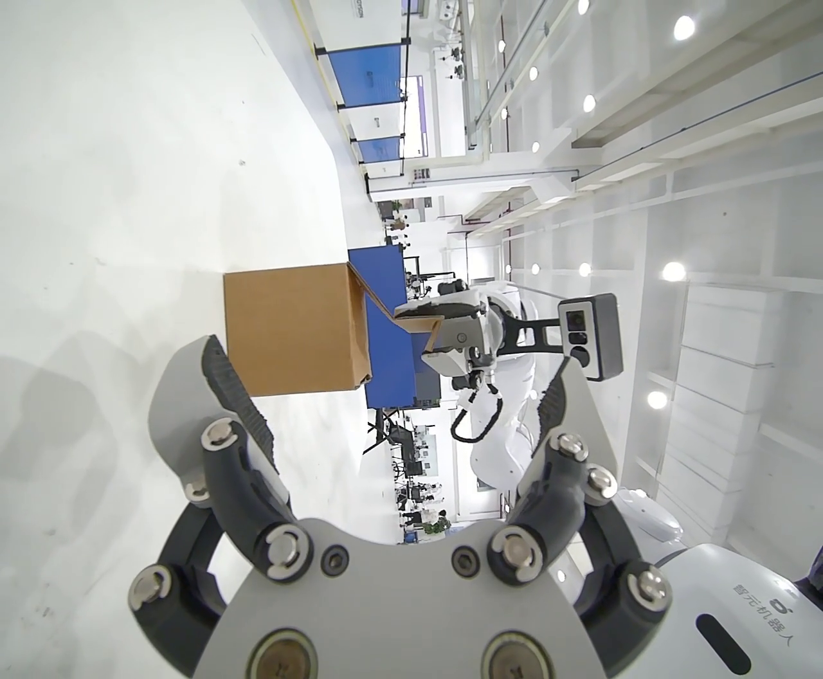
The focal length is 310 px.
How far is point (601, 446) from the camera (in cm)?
8.6
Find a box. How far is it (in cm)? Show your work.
Position in the image: (296, 326)
Edges: (227, 336), (441, 318)
Size in the image = √((441 - 227)² + (336 - 318)²) = 215 px
Actual size ≈ 14.7 cm
Distance from the camera = focal length · actual size / size in the image = 310 · 14.7 / 215 = 21.2 cm
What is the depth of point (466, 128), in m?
6.052
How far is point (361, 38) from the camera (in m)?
3.206
